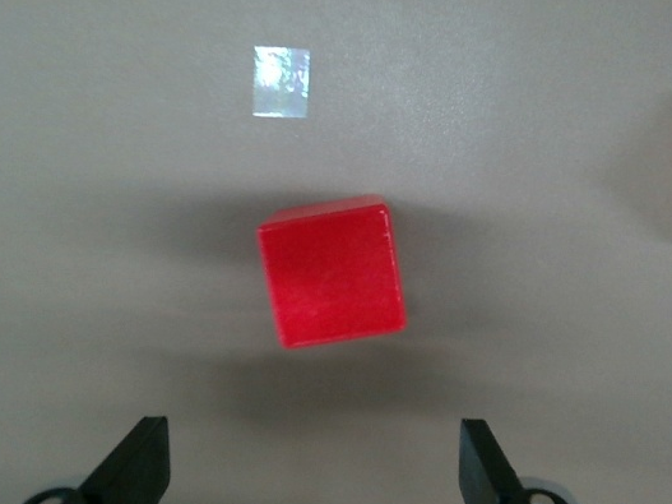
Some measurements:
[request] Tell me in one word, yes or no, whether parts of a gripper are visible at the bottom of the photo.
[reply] Yes
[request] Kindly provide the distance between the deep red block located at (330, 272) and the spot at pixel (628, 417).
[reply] My estimate is 18.3 centimeters.
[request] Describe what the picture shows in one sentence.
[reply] A view from above shows a red block on a grey surface, with a small shiny, silvery rectangle above it and two black gripper fingers at the bottom edge.
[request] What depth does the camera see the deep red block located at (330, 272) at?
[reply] 18.3 centimeters, roughly.
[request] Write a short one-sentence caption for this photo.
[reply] A red cube rests on a plain grey surface below a shiny square patch.
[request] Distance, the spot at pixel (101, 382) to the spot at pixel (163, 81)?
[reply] Straight line: 14.8 centimeters.
